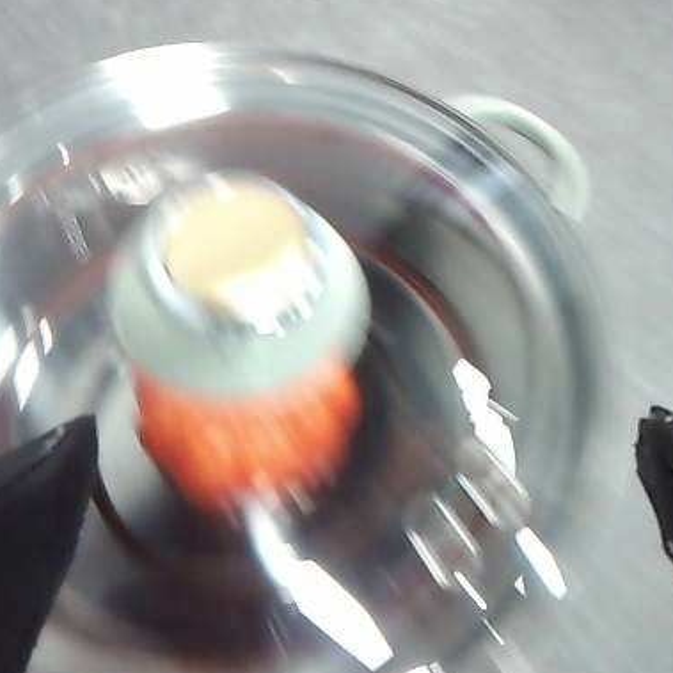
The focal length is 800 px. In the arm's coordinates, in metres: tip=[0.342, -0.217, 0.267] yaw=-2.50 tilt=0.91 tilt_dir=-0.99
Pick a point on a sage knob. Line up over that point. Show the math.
Sage knob: at (238, 283)
Going straight down, the gripper lands at: (326, 644)
Gap right in the picture ≈ -0.031 m
Gap up in the picture ≈ 0.063 m
Picture right, in the arm's axes = (cos(yaw), sin(yaw)) = (cos(-2.50), sin(-2.50)) = (-0.801, -0.598)
Picture up, in the arm's axes = (-sin(yaw), cos(yaw)) = (0.598, -0.801)
Move = gap right · picture right + gap up · picture up = -0.031 · (-0.801, -0.598) + 0.063 · (0.598, -0.801) = (0.063, -0.032) m
Target = tip + move = (0.342, -0.217) + (0.063, -0.032) = (0.405, -0.249) m
Distance to move = √(0.063² + (-0.032)²) = 0.071 m
Lined up before the move (within 0.02 m)? 0.071 ≥ 0.02, so no
